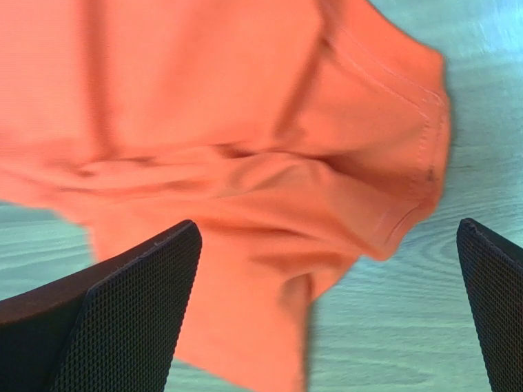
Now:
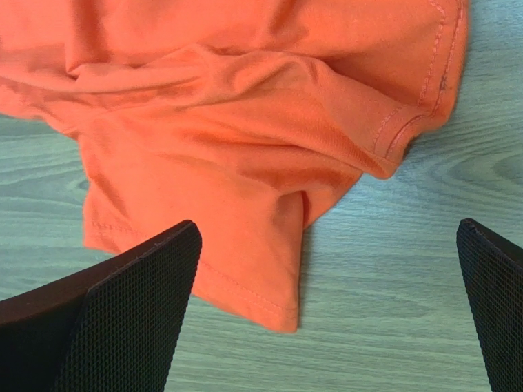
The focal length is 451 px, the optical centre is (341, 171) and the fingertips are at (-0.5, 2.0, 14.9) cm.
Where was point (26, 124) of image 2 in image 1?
[35, 212]
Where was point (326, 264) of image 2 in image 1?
[331, 337]
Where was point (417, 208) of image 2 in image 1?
[413, 284]
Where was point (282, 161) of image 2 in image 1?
[287, 247]
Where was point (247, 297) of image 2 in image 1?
[256, 370]
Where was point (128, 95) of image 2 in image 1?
[138, 187]
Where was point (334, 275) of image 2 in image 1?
[338, 346]
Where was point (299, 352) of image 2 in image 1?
out of view
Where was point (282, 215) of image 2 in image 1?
[287, 295]
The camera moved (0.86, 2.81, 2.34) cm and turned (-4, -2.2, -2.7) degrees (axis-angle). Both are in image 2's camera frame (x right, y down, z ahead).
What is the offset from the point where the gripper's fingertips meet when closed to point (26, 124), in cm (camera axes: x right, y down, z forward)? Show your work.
In image 1: (35, 212)
Lens distortion: small
Corrected for the turn = (35, 212) rotated by (4, 2.2, 2.7) degrees = (60, 166)
Shift in y = 166 - 124 = 42 px
Pixels from centre = 166 - 171 = -5 px
Depth = (focal length * move down - pixels from centre * move ahead) / shift = (451 * 2.81 - (-5) * 2.34) / 42 = (1267.31 - (-11.7)) / 42 = 1279.01 / 42 = 30.5 cm
Right of the camera ~ -21.6 cm
Down from the camera ~ -3.2 cm
From the fingertips = (right, down, depth) - fingertips = (-21.6, -3.2, 30.5) - (-0.5, 2.0, 14.9) = (-21.1, -5.2, 15.6) cm
Would closing now pinch that exact spot? no
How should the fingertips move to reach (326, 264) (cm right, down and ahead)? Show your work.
In image 1: (331, 337)
Lens distortion: small
Corrected for the turn = (331, 337) rotated by (4, 2.2, 2.7) degrees = (341, 302)
Shift in y = 302 - 264 = 38 px
Pixels from centre = 302 - 171 = 131 px
Depth = (focal length * move down - pixels from centre * move ahead) / shift = (451 * 2.81 - 131 * 2.34) / 38 = (1267.31 - 306.54) / 38 = 960.77 / 38 = 25.3 cm
Right of the camera = (x - centre x) * depth / focal length = (326 - 341) * 25.3 / 451 = -0.8 cm
Down from the camera = (y - centre y) * depth / focal length = (264 - 171) * 25.3 / 451 = 5.2 cm
From the fingertips = (right, down, depth) - fingertips = (-0.8, 5.2, 25.3) - (-0.5, 2.0, 14.9) = (-0.3, 3.2, 10.4) cm
Would closing now pinch that exact spot? no
